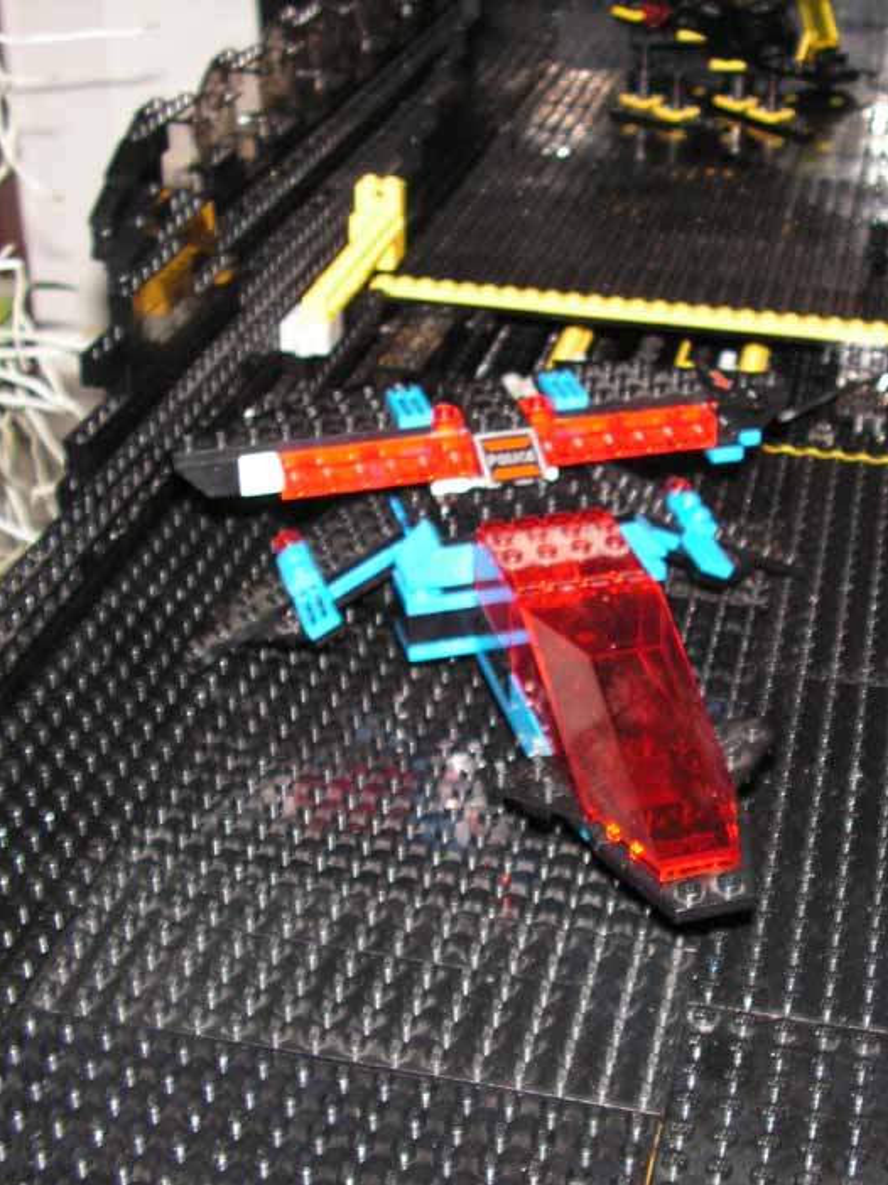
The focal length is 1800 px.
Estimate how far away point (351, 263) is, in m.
0.632
